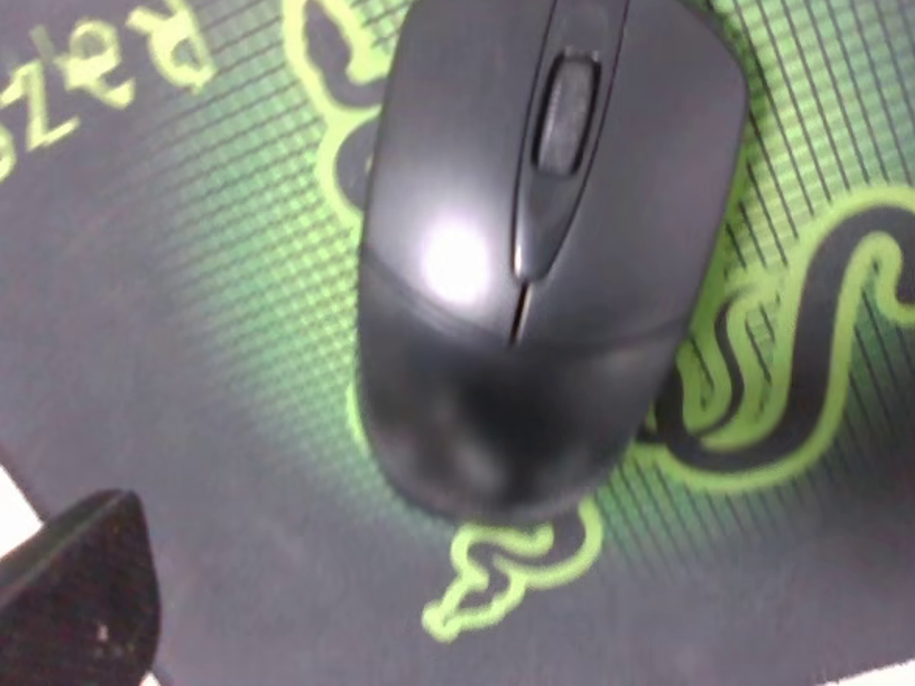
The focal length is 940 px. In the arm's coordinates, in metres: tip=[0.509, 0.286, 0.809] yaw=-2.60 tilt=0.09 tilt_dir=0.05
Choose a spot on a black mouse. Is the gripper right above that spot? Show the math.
Black mouse: pixel (538, 219)
Going straight down, the gripper lands at: (543, 423)
Offset right in the image ≈ -0.001 m
Offset up in the image ≈ 0.035 m
Image right, in the arm's axes = (cos(yaw), sin(yaw)) = (cos(-2.60), sin(-2.60)) = (-0.857, -0.516)
Image up, in the arm's axes = (-sin(yaw), cos(yaw)) = (0.516, -0.857)
Move = offset right * image right + offset up * image up = -0.001 * (-0.857, -0.516) + 0.035 * (0.516, -0.857) = (0.019, -0.029) m
Goal = tip + move = (0.509, 0.286) + (0.019, -0.029) = (0.528, 0.257) m
Distance to move = sqrt(0.019^2 + (-0.029)^2) = 0.035 m
Lined up (within 0.02 m)? 0.035 >= 0.02, so no
